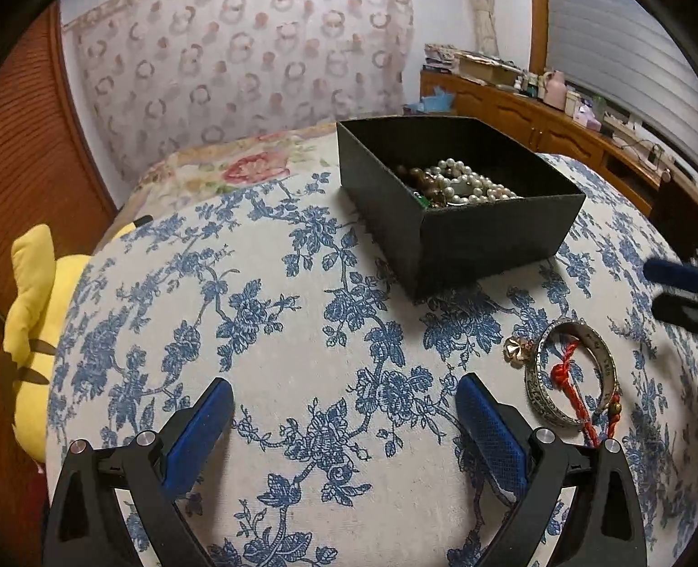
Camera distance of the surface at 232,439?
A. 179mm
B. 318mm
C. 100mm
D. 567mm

C

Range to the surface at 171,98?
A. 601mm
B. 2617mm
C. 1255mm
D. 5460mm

C

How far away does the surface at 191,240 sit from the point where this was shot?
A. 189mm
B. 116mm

A

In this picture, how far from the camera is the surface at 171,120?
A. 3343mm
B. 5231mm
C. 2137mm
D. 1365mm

D

